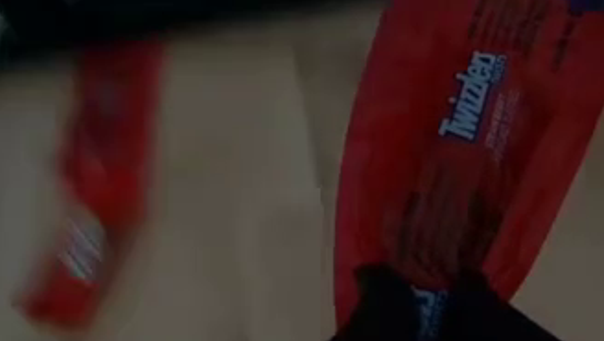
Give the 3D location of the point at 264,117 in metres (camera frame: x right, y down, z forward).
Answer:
(-0.022, -0.033, 0.384)

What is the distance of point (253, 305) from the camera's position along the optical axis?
1.012 ft

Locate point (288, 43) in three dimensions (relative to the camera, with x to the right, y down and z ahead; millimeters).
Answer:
(-8, -87, 418)

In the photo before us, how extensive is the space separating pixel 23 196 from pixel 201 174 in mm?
112

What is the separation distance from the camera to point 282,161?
359 mm

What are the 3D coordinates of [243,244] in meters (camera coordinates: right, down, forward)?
(-0.031, 0.040, 0.331)

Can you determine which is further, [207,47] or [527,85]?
[207,47]

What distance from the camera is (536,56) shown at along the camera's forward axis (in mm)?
123

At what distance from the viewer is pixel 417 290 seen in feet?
0.340

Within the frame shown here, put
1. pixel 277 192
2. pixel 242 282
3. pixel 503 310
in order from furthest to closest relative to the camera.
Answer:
pixel 277 192, pixel 242 282, pixel 503 310

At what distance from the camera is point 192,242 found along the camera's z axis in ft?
1.113

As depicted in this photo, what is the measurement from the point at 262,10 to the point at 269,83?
0.210ft

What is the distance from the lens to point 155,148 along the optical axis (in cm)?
38.6

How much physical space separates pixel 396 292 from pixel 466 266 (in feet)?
0.068

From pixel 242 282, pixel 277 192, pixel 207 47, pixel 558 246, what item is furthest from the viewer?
pixel 207 47

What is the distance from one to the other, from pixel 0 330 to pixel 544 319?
28.0 cm

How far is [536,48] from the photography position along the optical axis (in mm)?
124

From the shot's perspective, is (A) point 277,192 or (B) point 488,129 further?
(A) point 277,192

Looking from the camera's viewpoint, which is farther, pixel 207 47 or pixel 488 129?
pixel 207 47

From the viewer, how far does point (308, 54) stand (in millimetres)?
408

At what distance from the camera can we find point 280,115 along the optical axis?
1.253ft

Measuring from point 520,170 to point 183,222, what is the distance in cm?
25.9

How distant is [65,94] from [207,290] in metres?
0.193
